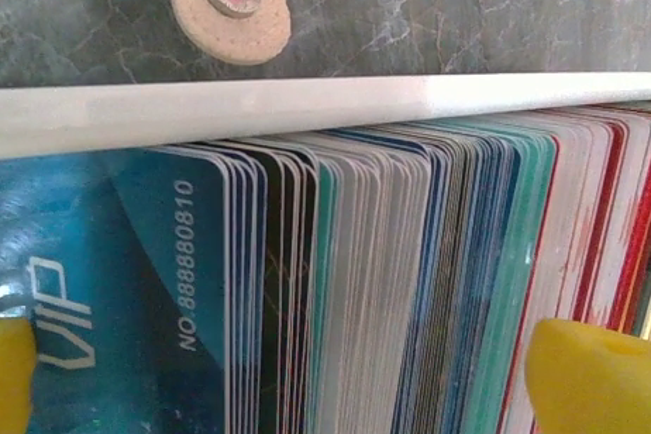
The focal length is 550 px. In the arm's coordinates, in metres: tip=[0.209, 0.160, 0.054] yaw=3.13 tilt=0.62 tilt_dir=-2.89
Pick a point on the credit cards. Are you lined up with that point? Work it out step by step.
Credit cards: pixel (391, 283)
Where the gripper would land if lowered straight down: (284, 344)
Offset right in the image ≈ 0.016 m
Offset up in the image ≈ 0.011 m
Image right, in the arm's axes = (cos(yaw), sin(yaw)) = (cos(3.13), sin(3.13)) = (-1.000, 0.012)
Image up, in the arm's axes = (-sin(yaw), cos(yaw)) = (-0.012, -1.000)
Move = offset right × image right + offset up × image up = 0.016 × (-1.000, 0.012) + 0.011 × (-0.012, -1.000) = (-0.016, -0.011) m
New position = tip + move = (0.209, 0.160) + (-0.016, -0.011) = (0.193, 0.149) m
Distance to move = √((-0.016)² + (-0.011)²) = 0.019 m
Lined up (within 0.02 m)? 0.019 < 0.02, so yes
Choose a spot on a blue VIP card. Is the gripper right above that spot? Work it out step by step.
Blue VIP card: pixel (93, 298)
Where the gripper would land if lowered straight down: (284, 344)
Offset right in the image ≈ -0.027 m
Offset up in the image ≈ 0.014 m
Image right, in the arm's axes = (cos(yaw), sin(yaw)) = (cos(3.13), sin(3.13)) = (-1.000, 0.012)
Image up, in the arm's axes = (-sin(yaw), cos(yaw)) = (-0.012, -1.000)
Move = offset right × image right + offset up × image up = -0.027 × (-1.000, 0.012) + 0.014 × (-0.012, -1.000) = (0.027, -0.014) m
New position = tip + move = (0.209, 0.160) + (0.027, -0.014) = (0.236, 0.146) m
Distance to move = √(0.027² + (-0.014)²) = 0.030 m
Lined up (within 0.02 m)? 0.030 ≥ 0.02, so no
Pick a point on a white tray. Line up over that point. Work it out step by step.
White tray: pixel (248, 107)
Where the gripper would land if lowered straight down: (284, 344)
Offset right in the image ≈ -0.004 m
Offset up in the image ≈ 0.042 m
Image right, in the arm's axes = (cos(yaw), sin(yaw)) = (cos(3.13), sin(3.13)) = (-1.000, 0.012)
Image up, in the arm's axes = (-sin(yaw), cos(yaw)) = (-0.012, -1.000)
Move = offset right × image right + offset up × image up = -0.004 × (-1.000, 0.012) + 0.042 × (-0.012, -1.000) = (0.003, -0.042) m
New position = tip + move = (0.209, 0.160) + (0.003, -0.042) = (0.212, 0.118) m
Distance to move = √(0.003² + (-0.042)²) = 0.042 m
Lined up before moving (within 0.02 m)? 0.042 ≥ 0.02, so no
